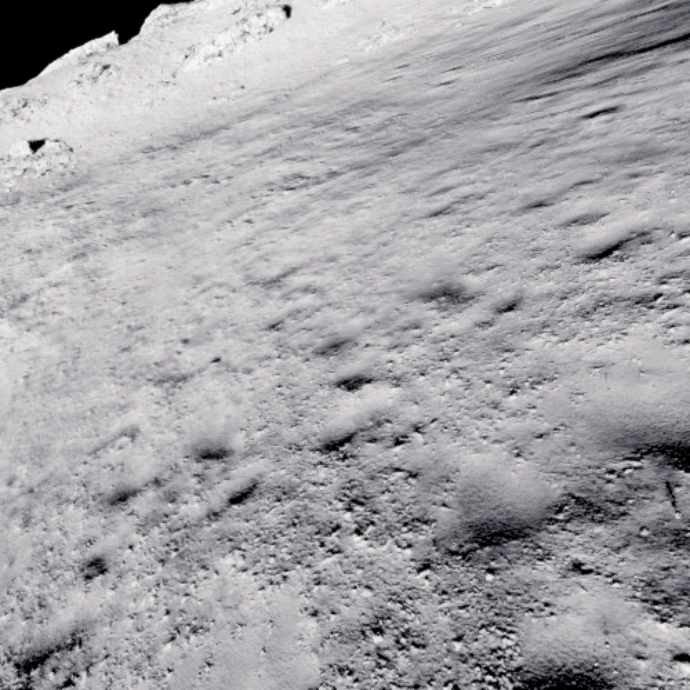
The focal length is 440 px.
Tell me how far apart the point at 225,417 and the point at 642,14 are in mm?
21420

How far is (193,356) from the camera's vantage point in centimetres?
994

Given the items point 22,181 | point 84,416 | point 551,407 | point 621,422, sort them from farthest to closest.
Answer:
point 22,181 > point 84,416 > point 551,407 > point 621,422

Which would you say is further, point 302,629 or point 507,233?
point 507,233

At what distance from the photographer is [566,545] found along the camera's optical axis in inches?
132

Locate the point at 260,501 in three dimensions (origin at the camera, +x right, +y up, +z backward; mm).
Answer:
(-994, -1832, -5385)

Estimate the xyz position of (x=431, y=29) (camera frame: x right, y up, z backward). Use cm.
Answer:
(663, 2421, -3215)

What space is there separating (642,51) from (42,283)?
24822 millimetres

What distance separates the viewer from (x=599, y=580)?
10.1 ft

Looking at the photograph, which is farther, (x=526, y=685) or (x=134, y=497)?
(x=134, y=497)

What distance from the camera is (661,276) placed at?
4.84 metres

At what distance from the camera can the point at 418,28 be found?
110ft

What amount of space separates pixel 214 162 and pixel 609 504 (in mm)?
26387

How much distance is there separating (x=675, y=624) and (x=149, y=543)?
220 inches

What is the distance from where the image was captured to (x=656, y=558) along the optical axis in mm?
3008

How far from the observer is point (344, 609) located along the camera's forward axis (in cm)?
383

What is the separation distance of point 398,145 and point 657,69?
7.28 metres

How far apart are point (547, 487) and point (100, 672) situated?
4768 mm

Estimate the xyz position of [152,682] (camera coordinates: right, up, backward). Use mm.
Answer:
(-1757, -3075, -4314)

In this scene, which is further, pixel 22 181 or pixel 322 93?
pixel 22 181

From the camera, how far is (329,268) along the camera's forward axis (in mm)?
9851

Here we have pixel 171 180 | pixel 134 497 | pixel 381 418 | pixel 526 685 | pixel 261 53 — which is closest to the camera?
pixel 526 685

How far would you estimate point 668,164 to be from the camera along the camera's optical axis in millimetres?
6489
